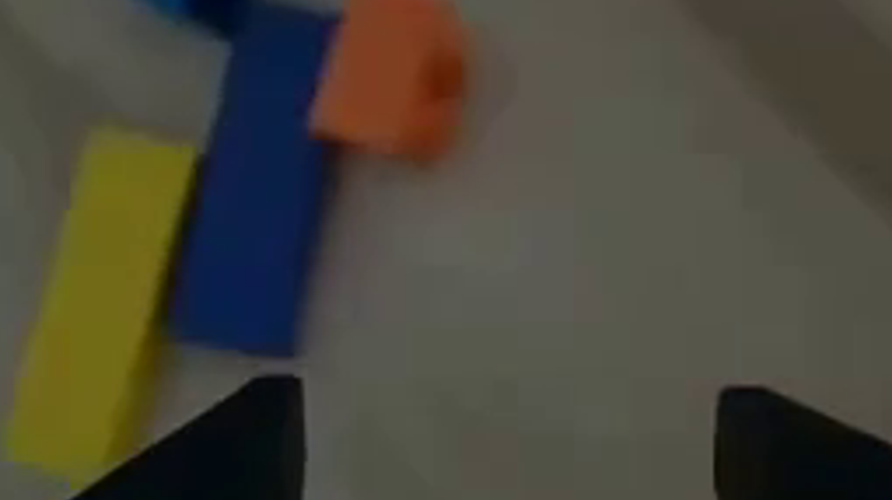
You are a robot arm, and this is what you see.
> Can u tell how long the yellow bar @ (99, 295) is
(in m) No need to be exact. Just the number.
0.08
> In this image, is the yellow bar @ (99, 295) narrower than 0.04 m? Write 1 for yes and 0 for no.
1
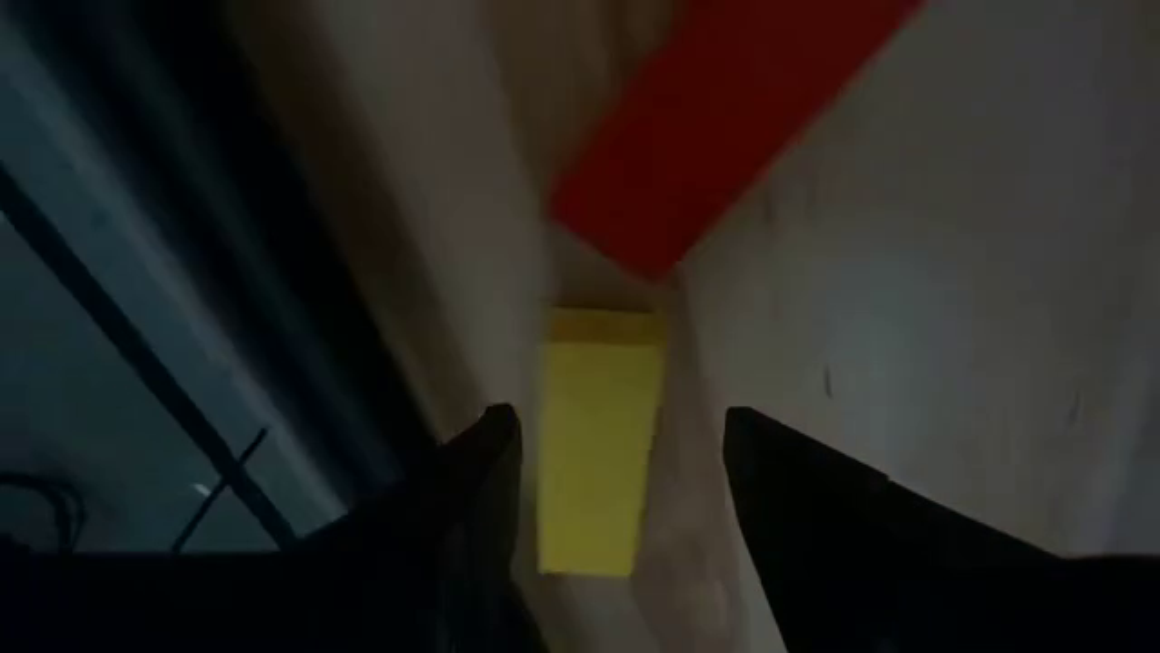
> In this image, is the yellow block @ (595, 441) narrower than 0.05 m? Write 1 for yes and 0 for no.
1
